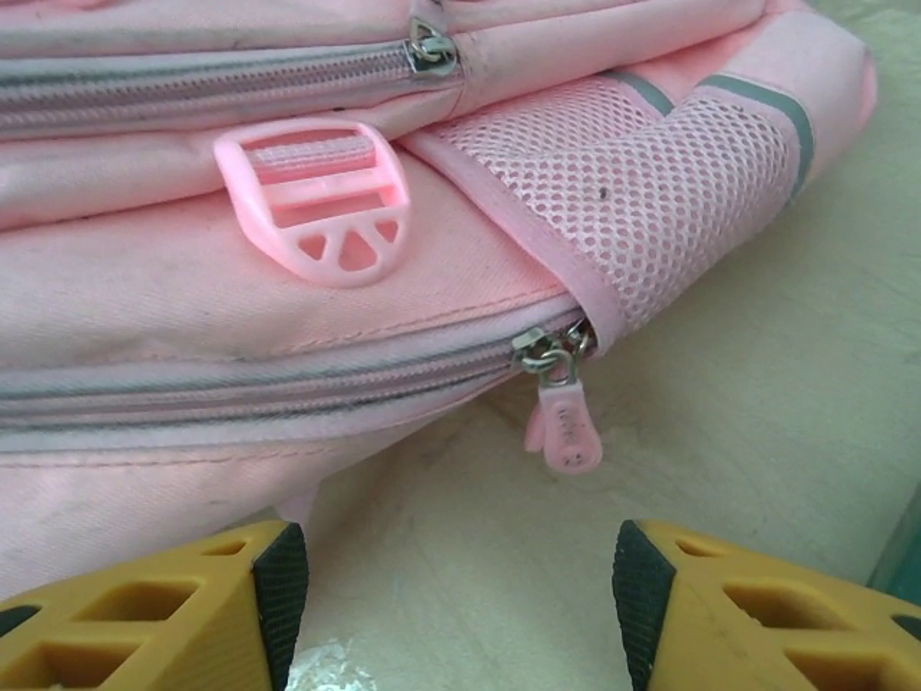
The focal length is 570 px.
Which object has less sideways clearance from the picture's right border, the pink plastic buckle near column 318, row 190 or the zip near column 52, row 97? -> the pink plastic buckle
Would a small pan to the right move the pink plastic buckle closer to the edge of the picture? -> yes
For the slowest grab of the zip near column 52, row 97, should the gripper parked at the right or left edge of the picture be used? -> right
